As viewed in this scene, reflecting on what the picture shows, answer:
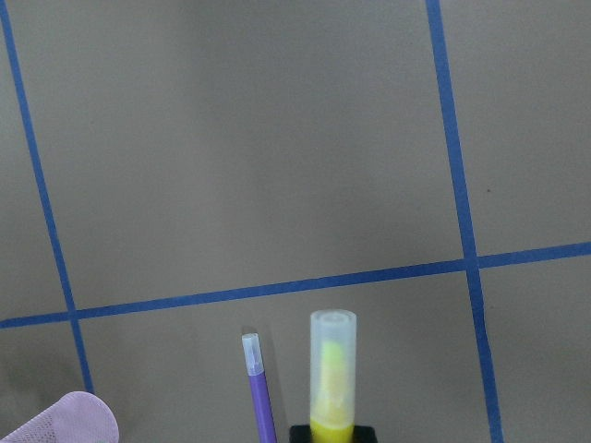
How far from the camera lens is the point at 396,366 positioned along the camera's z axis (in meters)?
0.374

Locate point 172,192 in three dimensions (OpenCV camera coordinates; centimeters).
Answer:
(-11.7, -2.6, 40.4)

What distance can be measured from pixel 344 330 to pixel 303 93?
26.2cm

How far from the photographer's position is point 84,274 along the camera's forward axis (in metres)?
0.437

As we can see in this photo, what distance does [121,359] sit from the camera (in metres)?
0.438

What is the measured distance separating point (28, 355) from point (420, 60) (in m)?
0.498

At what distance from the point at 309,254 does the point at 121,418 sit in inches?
10.74

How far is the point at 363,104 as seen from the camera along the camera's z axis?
35.6 cm

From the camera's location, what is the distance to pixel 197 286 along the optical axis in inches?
16.13

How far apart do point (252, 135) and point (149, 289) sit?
184 millimetres

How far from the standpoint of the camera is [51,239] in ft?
1.449

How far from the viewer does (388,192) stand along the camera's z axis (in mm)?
359

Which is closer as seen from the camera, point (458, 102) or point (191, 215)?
point (458, 102)

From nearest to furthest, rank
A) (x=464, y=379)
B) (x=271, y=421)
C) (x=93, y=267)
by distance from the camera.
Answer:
(x=464, y=379)
(x=271, y=421)
(x=93, y=267)

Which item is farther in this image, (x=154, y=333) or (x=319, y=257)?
(x=154, y=333)

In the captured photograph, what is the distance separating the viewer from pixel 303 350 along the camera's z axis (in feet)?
1.286

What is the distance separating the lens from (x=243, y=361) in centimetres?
40.7

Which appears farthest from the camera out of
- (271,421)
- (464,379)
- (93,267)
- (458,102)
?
(93,267)

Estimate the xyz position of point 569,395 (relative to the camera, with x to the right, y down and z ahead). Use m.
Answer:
(0.222, 0.143, 0.344)

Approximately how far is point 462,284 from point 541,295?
61mm

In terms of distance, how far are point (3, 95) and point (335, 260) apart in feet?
1.240

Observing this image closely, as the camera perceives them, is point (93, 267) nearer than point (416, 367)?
No

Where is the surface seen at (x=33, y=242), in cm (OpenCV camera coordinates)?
(-27.6, 2.4, 44.7)
